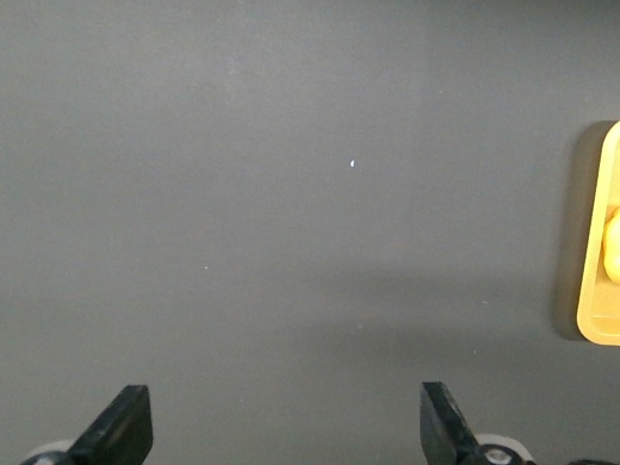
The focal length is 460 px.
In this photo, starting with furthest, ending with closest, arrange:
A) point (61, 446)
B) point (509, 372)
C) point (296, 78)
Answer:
point (61, 446), point (509, 372), point (296, 78)

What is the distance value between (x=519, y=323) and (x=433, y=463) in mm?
487

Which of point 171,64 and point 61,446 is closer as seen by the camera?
point 171,64

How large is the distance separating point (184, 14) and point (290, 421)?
514 millimetres

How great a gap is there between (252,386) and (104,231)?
27.0cm

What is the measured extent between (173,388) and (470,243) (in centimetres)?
42.1

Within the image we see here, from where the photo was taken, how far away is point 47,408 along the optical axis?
620mm

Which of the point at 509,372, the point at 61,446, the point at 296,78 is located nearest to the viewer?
the point at 296,78

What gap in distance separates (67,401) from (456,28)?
2.209ft

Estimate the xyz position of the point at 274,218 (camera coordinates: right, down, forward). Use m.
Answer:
(-0.042, -0.016, 0.557)

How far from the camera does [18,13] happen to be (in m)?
0.53

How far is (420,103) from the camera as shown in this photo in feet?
1.72

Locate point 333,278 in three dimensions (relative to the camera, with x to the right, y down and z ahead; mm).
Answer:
(29, 56, 566)

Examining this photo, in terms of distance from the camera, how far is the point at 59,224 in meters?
0.57

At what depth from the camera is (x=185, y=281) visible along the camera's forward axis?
578mm

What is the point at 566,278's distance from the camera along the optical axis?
55.0 centimetres

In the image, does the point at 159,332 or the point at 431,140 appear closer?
the point at 431,140

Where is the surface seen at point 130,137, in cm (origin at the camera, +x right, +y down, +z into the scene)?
(-21.2, -11.2, 55.0)

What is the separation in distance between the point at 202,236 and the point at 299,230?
0.12 metres

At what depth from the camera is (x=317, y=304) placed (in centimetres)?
57.3

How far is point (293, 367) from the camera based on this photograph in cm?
59.0

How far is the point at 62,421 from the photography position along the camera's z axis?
62.3 cm

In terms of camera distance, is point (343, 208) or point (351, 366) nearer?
point (343, 208)
